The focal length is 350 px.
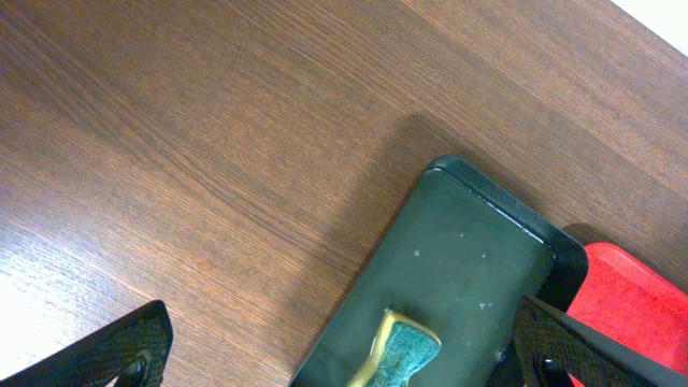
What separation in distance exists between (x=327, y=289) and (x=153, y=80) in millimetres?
257

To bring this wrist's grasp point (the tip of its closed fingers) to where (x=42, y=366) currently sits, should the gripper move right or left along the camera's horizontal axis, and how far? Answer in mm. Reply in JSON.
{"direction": "left", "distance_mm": 53}

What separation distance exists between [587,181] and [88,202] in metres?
0.503

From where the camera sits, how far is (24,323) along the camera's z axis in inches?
11.82

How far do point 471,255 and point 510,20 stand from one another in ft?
0.843

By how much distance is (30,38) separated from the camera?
31.1cm

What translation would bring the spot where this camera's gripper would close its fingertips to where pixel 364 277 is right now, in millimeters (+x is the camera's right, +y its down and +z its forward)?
(20, 47, 243)

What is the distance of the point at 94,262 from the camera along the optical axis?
1.016 feet

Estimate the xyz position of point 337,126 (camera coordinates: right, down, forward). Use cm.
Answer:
(-0.9, -6.7, 34.5)

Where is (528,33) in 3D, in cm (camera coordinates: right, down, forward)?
(20.0, -17.6, 37.9)

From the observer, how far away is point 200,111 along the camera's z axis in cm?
32.8

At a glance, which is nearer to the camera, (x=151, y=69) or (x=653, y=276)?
(x=151, y=69)

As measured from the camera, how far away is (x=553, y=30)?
38.3 cm

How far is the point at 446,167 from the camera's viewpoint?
341 mm

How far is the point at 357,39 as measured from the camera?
0.352m

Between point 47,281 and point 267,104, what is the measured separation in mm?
250

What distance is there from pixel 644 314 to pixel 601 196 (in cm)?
13.8

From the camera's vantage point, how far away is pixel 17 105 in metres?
0.307

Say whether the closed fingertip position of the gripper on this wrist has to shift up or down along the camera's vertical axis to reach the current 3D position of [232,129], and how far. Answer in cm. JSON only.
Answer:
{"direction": "up", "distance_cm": 9.5}

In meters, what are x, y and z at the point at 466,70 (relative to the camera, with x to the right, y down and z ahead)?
(0.127, -0.131, 0.367)

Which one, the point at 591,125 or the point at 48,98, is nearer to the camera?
the point at 48,98

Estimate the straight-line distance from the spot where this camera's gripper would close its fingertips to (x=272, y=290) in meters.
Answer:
0.251

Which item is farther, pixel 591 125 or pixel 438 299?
pixel 591 125

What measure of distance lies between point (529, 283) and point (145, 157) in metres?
0.398

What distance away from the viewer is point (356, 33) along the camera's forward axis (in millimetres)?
353
